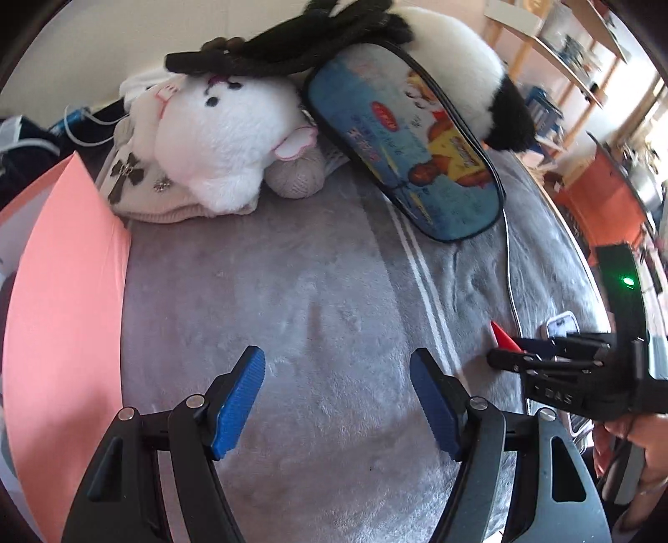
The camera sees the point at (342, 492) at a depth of 14 centimeters.
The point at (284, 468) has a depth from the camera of 15 centimeters.
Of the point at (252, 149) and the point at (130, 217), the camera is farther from the point at (130, 217).
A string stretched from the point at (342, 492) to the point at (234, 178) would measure 24 centimeters.
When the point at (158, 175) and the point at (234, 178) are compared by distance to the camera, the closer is the point at (234, 178).
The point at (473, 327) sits 21 centimeters from the camera.
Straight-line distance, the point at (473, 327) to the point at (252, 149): 23 centimeters.
